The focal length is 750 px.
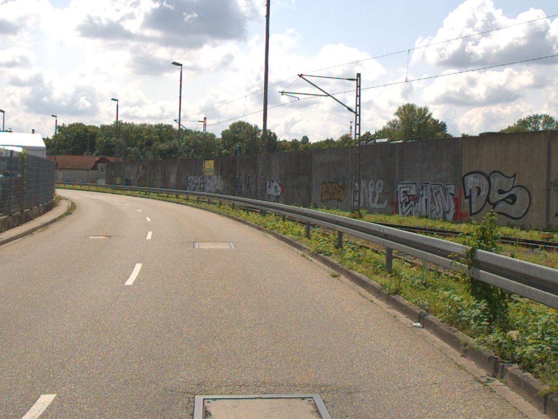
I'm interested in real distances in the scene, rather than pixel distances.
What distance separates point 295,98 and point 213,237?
66.2 ft

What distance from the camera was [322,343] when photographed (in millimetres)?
7284

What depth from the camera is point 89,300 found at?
9.91m

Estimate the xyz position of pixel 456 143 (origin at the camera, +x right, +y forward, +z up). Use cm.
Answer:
(875, 3699, 310)

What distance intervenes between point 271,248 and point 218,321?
31.5 feet

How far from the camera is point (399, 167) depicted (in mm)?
41846

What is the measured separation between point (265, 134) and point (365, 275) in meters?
17.6

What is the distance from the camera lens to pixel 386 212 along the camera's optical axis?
142ft

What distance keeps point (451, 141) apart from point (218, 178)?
137 feet

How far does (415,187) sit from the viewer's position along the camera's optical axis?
4043 cm

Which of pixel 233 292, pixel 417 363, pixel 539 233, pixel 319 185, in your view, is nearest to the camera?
pixel 417 363

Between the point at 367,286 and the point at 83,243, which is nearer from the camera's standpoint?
the point at 367,286

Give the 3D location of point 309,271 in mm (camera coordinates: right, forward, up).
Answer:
(536, 13227, -1038)

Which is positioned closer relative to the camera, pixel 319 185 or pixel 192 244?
pixel 192 244

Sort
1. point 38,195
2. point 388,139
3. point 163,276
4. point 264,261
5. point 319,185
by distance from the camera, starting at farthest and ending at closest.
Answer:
point 319,185 → point 388,139 → point 38,195 → point 264,261 → point 163,276

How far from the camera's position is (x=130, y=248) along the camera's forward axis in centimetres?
1792

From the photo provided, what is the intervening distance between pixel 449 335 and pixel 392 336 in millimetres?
569

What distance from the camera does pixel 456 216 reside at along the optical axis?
3688 cm

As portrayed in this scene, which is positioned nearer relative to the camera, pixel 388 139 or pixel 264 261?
pixel 264 261

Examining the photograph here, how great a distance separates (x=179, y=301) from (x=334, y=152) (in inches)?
1603

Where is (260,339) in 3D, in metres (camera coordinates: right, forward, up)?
(-0.18, 7.61, -1.24)

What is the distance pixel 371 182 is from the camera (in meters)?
45.0

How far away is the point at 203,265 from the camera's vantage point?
560 inches
